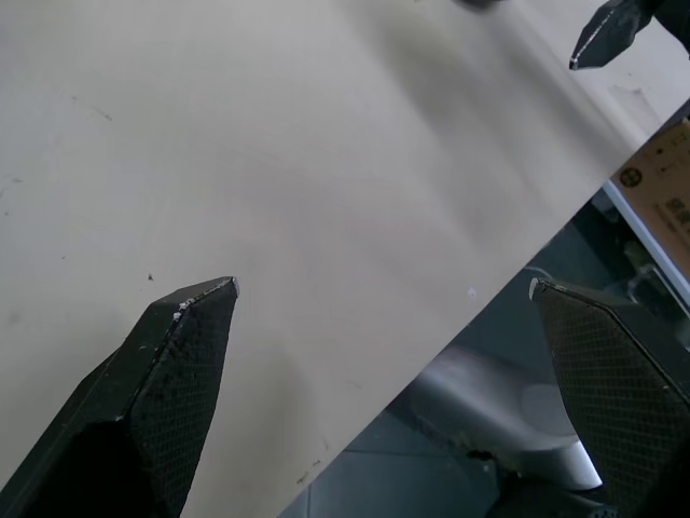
(1) quick check: the spot at [184, 271] or the spot at [607, 310] closer to cam? Use a full sentence.
Solution: Of the spot at [184, 271] and the spot at [607, 310], nearest the camera position is the spot at [607, 310].
(2) Work out how much farther the spot at [465, 106] lies from the camera than the spot at [18, 343] does. Report lengths in centimetres. No need to be exact. Use a full sentence.
Solution: The additional distance from the camera to the spot at [465, 106], beyond the spot at [18, 343], is 15 cm.
(3) Need depth of the spot at [360, 328] from the camera. Report lengths in centimetres. No need to be exact. Use a full sentence.
Solution: The estimated depth of the spot at [360, 328] from the camera is 15 cm.
